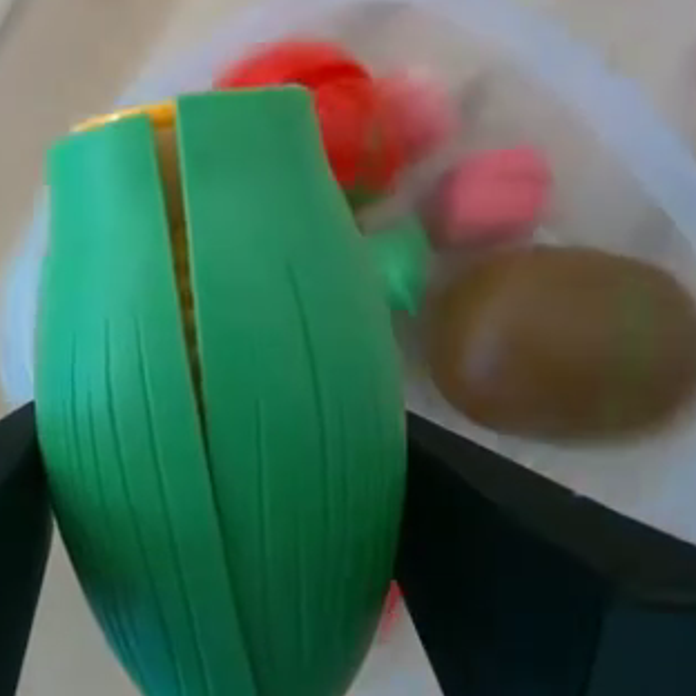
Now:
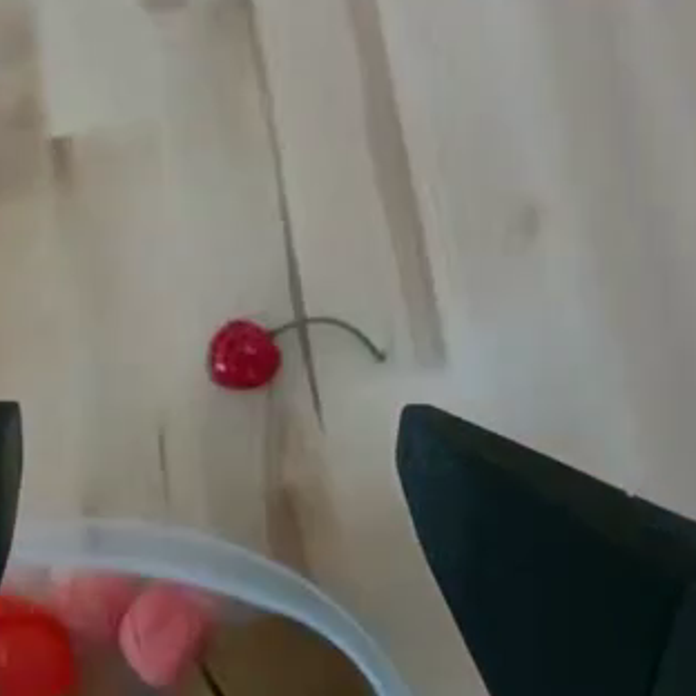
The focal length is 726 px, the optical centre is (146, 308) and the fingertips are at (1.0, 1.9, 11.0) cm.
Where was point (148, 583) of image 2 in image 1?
[496, 140]
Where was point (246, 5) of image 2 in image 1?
out of view
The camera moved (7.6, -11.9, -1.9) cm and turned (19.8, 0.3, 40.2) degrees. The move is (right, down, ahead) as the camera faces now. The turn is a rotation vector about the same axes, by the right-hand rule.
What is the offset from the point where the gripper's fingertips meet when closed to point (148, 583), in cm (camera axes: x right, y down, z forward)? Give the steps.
Same point in image 1: (496, 140)
Lens distortion: small
Without the rotation = (496, 140) rotated by (-19.8, -0.3, -40.2) degrees = (372, 203)
Parallax in y = 203 - 583 = -380 px
Pixels from centre = 203 - 308 = -105 px
Depth = (focal length * move down - pixels from centre * move ahead) / parallax = (726 * (-11.9) - (-105) * (-1.9)) / (-380) = (-8639.4 - 199.5) / (-380) = -8838.9 / (-380) = 23.3 cm
Right of the camera = (x - centre x) * depth / focal length = (148 - 146) * 23.3 / 726 = 0.1 cm
Down from the camera = (y - centre y) * depth / focal length = (583 - 308) * 23.3 / 726 = 8.8 cm
From the fingertips = (right, down, depth) - fingertips = (0.1, 8.8, 23.3) - (1.0, 1.9, 11.0) = (-0.9, 6.9, 12.3) cm
Is that point where the fingertips would close? no
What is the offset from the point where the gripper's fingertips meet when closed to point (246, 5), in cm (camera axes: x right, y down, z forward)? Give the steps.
Same point in image 1: out of view, so can't triangulate
Depth ≈ 32.6 cm
Right of the camera = (x - centre x) * depth / focal length = (246 - 146) * 32.6 / 726 = 4.5 cm
Down from the camera = (y - centre y) * depth / focal length = (5 - 308) * 32.6 / 726 = -13.6 cm
From the fingertips = (right, down, depth) - fingertips = (4.5, -13.6, 32.6) - (1.0, 1.9, 11.0) = (3.5, -15.5, 21.6) cm
Is that point where the fingertips would close? no
